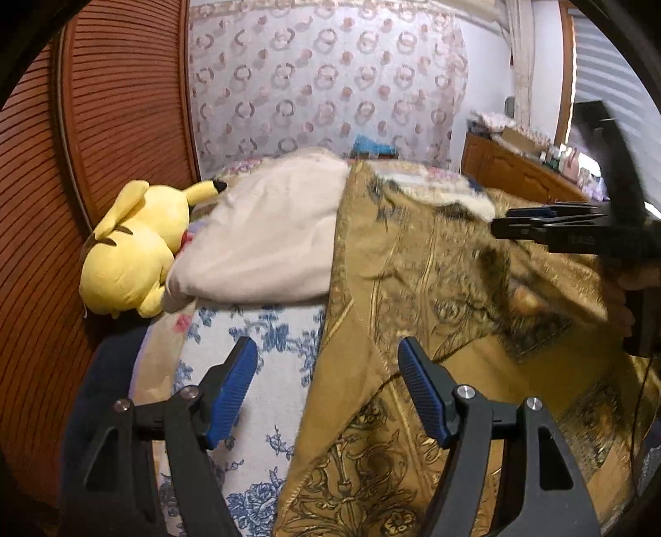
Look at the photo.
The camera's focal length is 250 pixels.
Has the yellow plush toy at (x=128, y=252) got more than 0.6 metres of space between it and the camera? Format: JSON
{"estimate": false}
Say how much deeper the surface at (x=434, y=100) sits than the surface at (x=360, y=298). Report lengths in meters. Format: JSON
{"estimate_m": 1.43}
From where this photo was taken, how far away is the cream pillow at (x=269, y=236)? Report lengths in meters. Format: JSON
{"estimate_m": 0.22}
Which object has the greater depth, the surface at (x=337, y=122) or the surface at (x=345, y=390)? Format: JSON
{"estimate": "surface at (x=337, y=122)"}
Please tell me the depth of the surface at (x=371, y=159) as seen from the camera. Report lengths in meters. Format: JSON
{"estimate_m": 1.74}
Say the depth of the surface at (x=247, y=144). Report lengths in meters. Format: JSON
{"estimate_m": 1.80}
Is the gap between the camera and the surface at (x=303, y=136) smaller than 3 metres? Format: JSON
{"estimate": true}
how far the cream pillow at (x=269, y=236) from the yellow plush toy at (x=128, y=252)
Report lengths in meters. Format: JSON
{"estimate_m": 0.41}
